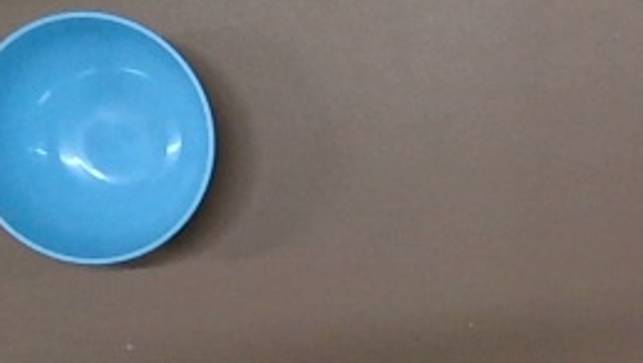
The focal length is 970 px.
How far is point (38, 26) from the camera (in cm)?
50.6
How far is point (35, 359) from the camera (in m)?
0.58
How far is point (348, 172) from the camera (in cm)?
56.8
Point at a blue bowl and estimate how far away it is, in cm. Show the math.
Pixel: (88, 137)
Opposite edges: (88, 13), (88, 264)
Apparent span = 264 - 13 = 251 px
Actual span: about 13.6 cm
Depth = focal length * actual span / apparent span = 970 * 13.6 / 251 = 52.6 cm
